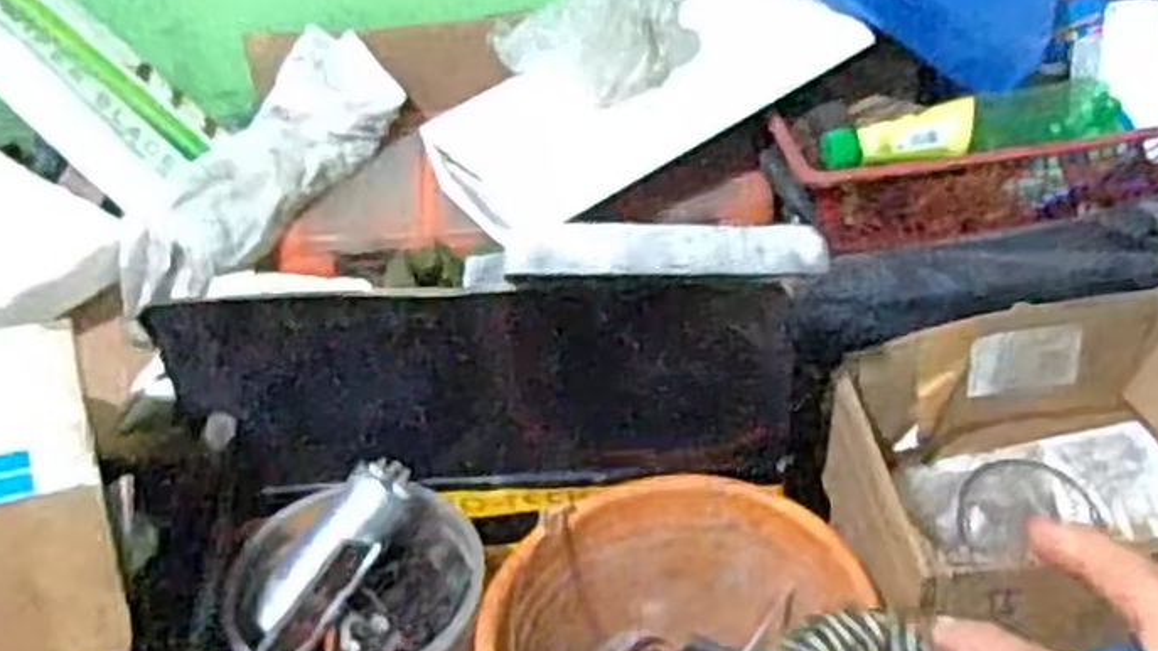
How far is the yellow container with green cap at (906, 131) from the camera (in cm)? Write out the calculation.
Edge pixels: (819, 159), (975, 120)
Actual size ≈ 12.2 cm
Size in the image = √((975 - 819)² + (159 - 120)²) = 161 px
Focal length ≈ 1220 px
Distance from the camera = focal length × actual size / size in the image = 1220 × 12.2 / 161 = 92.4 cm
